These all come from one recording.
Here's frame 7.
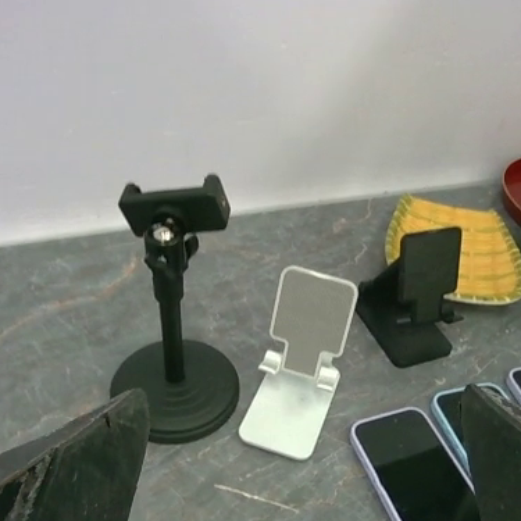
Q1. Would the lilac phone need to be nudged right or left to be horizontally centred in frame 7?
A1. left

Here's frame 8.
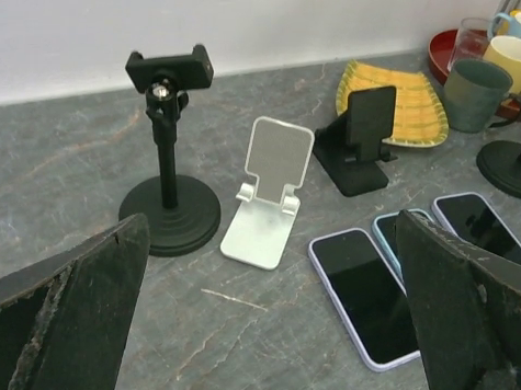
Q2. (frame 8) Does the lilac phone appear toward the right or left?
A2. right

